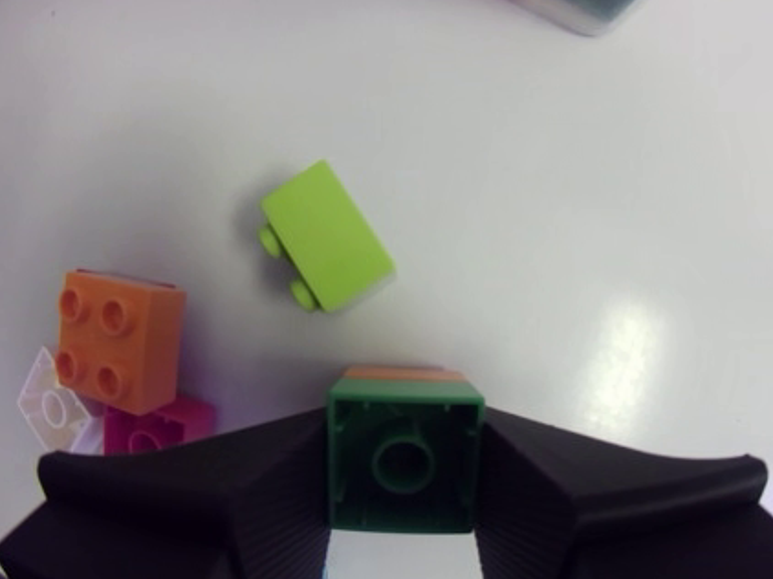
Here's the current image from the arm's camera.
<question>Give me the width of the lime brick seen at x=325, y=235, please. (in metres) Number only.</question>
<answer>0.019</answer>
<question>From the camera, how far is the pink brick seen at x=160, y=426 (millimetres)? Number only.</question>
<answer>104</answer>
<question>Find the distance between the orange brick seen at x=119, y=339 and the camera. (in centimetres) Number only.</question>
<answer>8.3</answer>
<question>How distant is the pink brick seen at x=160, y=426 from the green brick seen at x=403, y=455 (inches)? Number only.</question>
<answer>2.9</answer>
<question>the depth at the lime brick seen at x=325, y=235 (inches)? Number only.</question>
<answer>3.6</answer>
